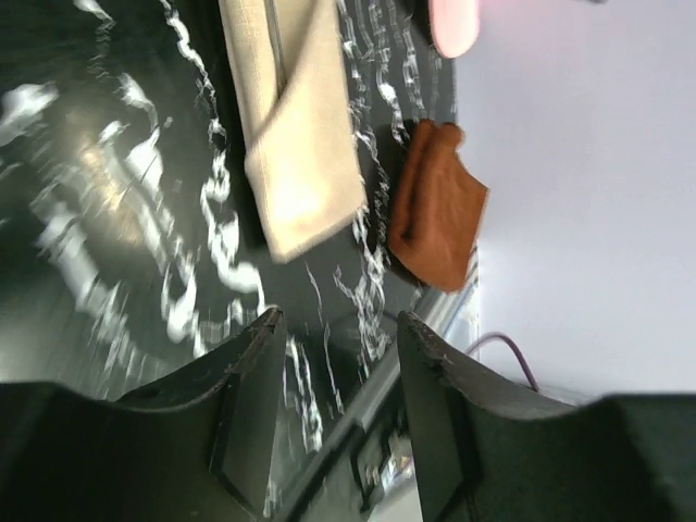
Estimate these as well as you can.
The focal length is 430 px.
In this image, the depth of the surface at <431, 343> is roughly 0.111 m.
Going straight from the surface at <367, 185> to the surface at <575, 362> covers 0.547 m.
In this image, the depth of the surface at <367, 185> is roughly 0.363 m.
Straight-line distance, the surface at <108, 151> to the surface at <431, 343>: 0.154 m.
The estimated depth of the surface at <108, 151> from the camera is 0.176 m.
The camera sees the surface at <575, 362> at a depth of 0.701 m.
